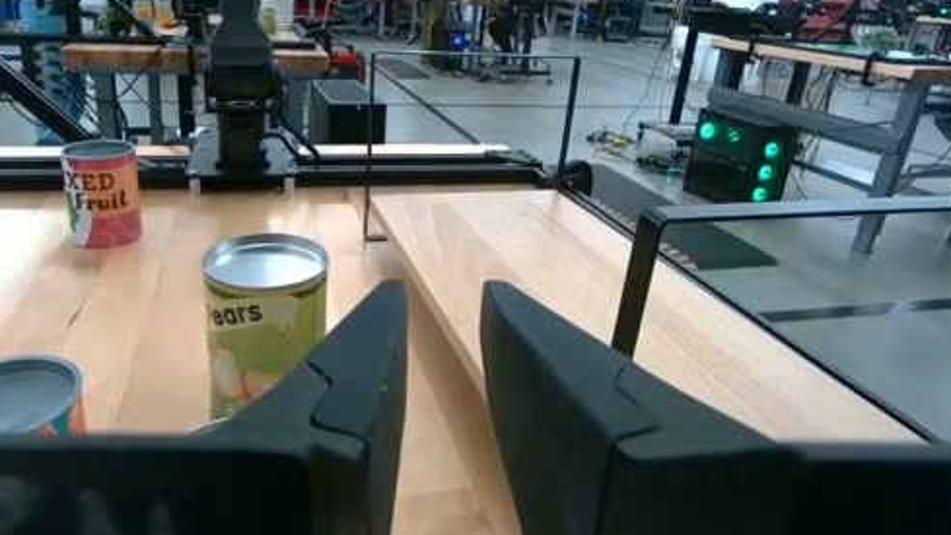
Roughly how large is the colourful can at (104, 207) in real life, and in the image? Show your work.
Real size ≈ 9.7 cm
Endpoints: (96, 140), (109, 246)
Size in the image = √((109 − 96)² + (246 − 140)²) = 107 px
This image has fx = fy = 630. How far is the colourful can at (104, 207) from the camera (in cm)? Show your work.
Depth = focal length × real size ÷ size in the image = 630 × 9.7 ÷ 107 = 57.1 cm
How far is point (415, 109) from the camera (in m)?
3.624
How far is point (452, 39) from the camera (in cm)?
434.5
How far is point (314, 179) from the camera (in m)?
0.764
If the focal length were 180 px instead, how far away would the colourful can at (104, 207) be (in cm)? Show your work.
Depth = focal length × real size ÷ size in the image = 180 × 9.7 ÷ 107 = 16.3 cm
